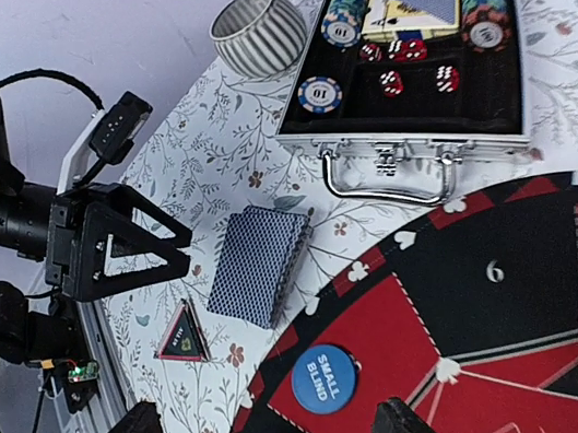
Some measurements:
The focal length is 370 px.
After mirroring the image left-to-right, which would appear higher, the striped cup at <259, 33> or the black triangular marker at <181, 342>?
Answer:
The striped cup
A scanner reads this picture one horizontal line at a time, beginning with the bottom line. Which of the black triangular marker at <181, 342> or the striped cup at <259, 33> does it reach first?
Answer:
The black triangular marker
